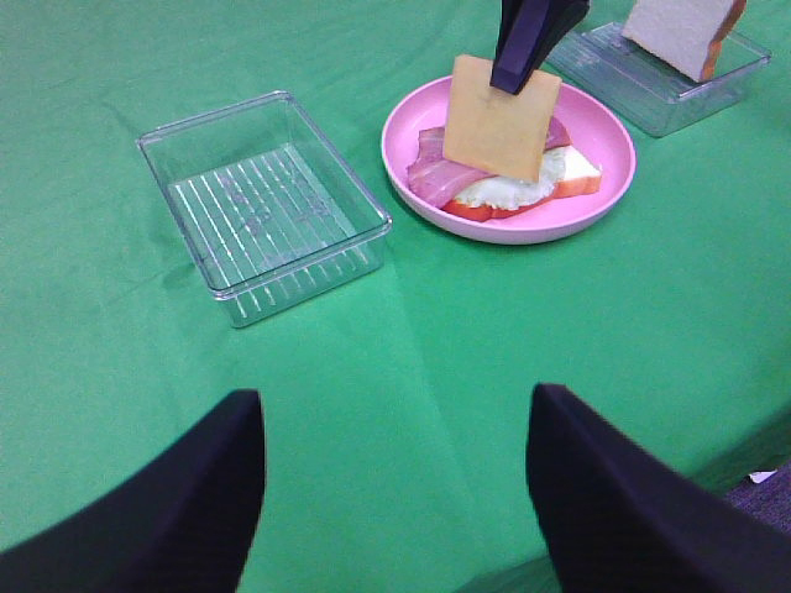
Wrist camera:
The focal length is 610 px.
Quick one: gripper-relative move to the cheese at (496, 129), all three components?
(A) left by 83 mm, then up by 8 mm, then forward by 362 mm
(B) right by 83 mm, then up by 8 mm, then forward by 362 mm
(B) right by 83 mm, then up by 8 mm, then forward by 362 mm
